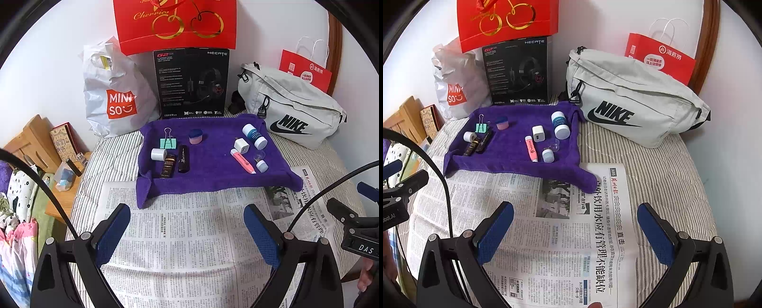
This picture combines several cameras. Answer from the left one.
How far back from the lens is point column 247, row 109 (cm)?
Around 44.2cm.

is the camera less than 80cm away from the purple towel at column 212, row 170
Yes.

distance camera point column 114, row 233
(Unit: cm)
Around 7.8cm.

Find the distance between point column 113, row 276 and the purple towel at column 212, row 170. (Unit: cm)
Around 30.5cm.

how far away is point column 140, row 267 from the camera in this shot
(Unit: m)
Around 0.197m.

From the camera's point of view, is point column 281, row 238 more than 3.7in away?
No.

